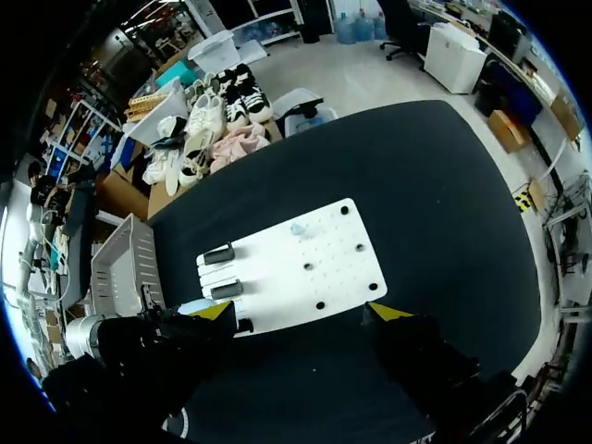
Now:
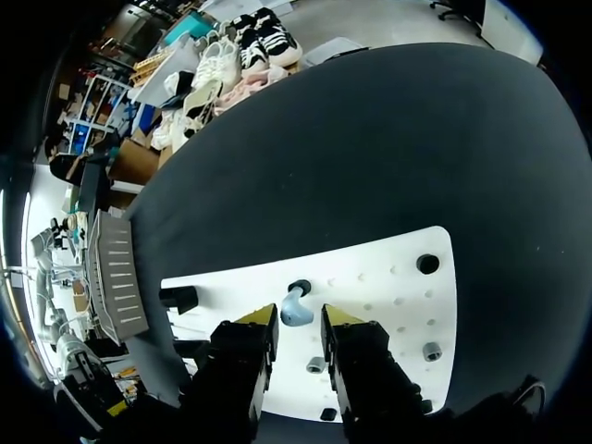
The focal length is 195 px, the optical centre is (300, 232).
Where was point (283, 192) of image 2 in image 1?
[282, 196]
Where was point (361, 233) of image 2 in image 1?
[316, 207]
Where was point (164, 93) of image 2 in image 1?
[155, 133]
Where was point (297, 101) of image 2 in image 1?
[284, 155]
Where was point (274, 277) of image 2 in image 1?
[281, 229]
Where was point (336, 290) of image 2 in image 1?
[309, 229]
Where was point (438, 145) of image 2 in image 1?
[347, 170]
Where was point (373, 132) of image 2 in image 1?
[319, 168]
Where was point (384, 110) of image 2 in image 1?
[323, 158]
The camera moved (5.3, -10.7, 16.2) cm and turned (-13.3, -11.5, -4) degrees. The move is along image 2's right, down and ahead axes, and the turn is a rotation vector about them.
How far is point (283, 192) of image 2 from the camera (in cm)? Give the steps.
Same point in image 1: (282, 196)
Lens distortion: small
Without the rotation = (282, 196) rotated by (13.3, 11.5, 4) degrees = (326, 146)
Disparity in y = 146 - 192 = -46 px
Pixels from centre = 146 - 232 = -86 px
Depth = (focal length · move down - pixels from centre · move ahead) / disparity = (195 · (-10.7) - (-86) · 16.2) / (-46) = (-2086.5 - (-1393.2)) / (-46) = -693.3 / (-46) = 15.1 cm
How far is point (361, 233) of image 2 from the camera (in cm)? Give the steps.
Same point in image 1: (316, 207)
Lens distortion: small
Without the rotation = (316, 207) rotated by (13.3, 11.5, 4) degrees = (363, 159)
Disparity in y = 159 - 233 = -74 px
Pixels from centre = 159 - 232 = -73 px
Depth = (focal length · move down - pixels from centre · move ahead) / disparity = (195 · (-10.7) - (-73) · 16.2) / (-74) = (-2086.5 - (-1182.6)) / (-74) = -903.9 / (-74) = 12.2 cm
